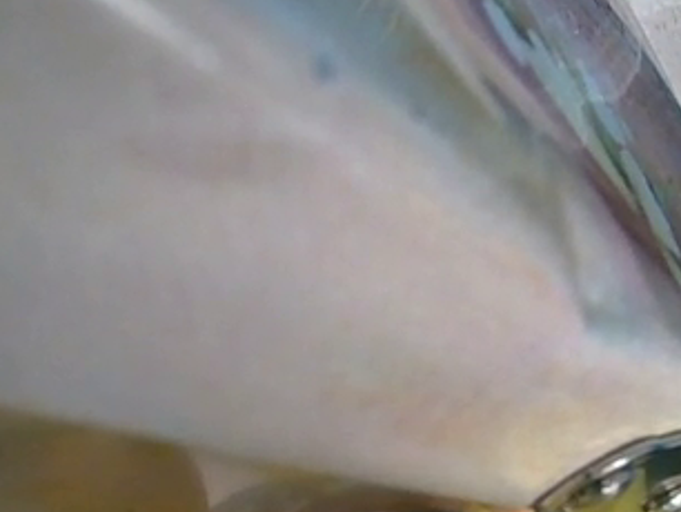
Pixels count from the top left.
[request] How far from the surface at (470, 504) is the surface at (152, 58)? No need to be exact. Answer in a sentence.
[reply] The surface at (470, 504) lies at a distance from the surface at (152, 58) of about 5 cm.
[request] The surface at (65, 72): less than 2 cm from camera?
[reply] No
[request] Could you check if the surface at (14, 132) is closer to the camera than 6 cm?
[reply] Yes
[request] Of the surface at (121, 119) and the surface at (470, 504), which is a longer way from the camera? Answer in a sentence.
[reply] Given the surface at (121, 119) and the surface at (470, 504), the farther one from the lens is the surface at (470, 504).
